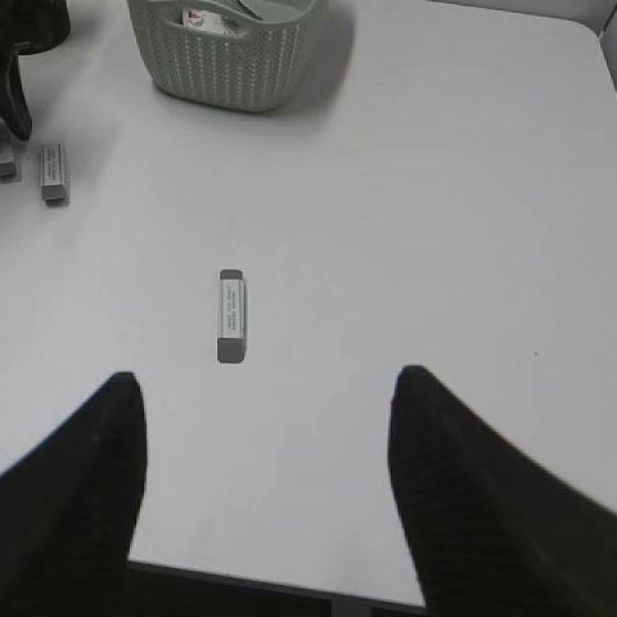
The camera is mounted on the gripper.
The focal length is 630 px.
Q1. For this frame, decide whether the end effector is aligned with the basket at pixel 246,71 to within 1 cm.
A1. No

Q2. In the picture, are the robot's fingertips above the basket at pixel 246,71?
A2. No

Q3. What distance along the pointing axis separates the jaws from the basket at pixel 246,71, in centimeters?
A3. 41.0

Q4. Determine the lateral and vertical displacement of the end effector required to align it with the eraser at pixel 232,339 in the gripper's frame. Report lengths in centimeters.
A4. left 2.1, then down 11.5

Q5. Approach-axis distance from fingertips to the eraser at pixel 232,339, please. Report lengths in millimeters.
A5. 234

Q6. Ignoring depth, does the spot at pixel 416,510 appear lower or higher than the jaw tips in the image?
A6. Lower

